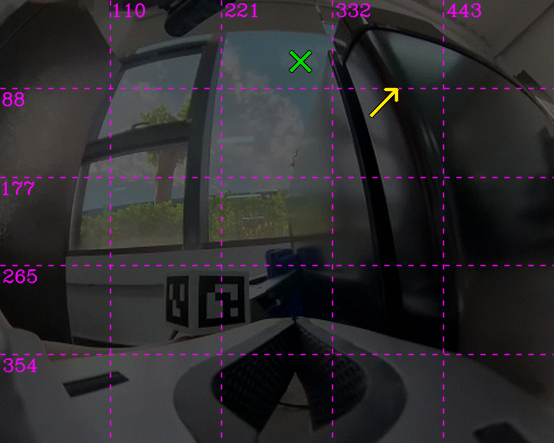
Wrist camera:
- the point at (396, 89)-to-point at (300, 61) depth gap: 112.6 centimetres
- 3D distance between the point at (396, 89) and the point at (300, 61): 161.5 centimetres
